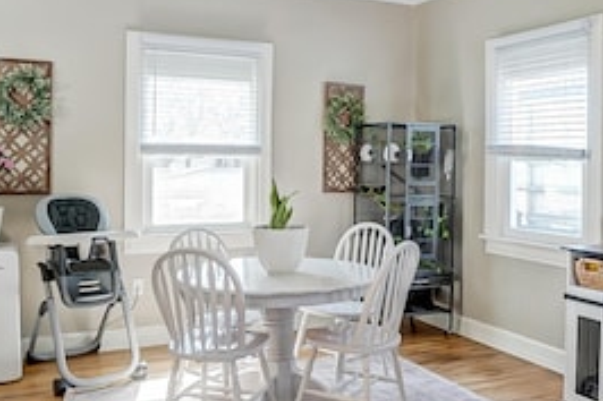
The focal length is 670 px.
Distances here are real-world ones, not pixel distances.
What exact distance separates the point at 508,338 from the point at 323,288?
6.88 feet

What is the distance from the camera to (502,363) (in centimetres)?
442

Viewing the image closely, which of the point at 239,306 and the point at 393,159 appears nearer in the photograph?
the point at 239,306

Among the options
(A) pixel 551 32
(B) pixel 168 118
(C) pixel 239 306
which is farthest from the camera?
(B) pixel 168 118

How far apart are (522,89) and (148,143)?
2.66m

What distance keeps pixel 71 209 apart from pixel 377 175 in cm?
237

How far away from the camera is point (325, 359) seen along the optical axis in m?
4.56

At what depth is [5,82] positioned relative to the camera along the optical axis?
4.48 meters

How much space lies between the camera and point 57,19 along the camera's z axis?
464 centimetres

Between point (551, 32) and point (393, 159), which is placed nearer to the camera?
point (551, 32)

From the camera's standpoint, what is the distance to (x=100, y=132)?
477 cm

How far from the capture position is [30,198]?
4632 mm

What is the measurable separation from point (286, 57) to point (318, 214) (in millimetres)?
1259

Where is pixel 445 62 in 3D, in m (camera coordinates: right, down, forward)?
(1.17, -1.12, 5.34)

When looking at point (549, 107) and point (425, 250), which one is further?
point (425, 250)

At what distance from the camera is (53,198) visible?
4.36m

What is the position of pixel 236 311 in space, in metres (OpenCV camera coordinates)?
(-0.28, 0.49, 3.02)

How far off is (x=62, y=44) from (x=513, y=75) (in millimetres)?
3093

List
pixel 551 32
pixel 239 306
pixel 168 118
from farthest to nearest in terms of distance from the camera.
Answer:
pixel 168 118 → pixel 551 32 → pixel 239 306

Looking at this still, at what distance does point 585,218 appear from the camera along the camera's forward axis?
13.2 feet

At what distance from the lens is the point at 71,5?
4673mm

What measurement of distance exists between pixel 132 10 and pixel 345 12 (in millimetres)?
1689

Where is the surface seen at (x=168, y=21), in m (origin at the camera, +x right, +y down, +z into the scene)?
(-0.94, -1.29, 4.91)
